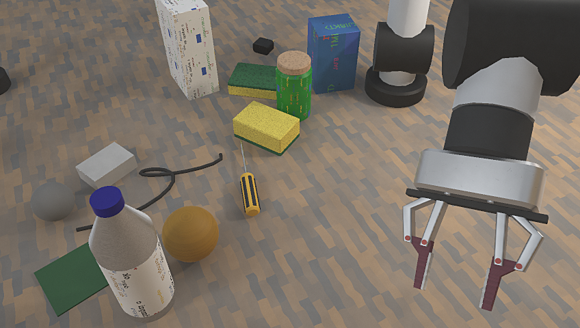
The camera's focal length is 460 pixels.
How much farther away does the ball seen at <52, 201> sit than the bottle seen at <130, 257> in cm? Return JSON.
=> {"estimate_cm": 16.7}
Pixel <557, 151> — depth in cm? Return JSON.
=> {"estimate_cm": 77.2}
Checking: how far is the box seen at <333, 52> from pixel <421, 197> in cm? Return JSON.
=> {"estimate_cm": 48.1}
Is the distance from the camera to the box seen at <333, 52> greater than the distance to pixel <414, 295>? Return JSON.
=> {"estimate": true}
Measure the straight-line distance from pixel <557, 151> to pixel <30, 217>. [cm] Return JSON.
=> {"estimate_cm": 84.3}
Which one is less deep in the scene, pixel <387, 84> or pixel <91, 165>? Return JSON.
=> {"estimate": "pixel <91, 165>"}
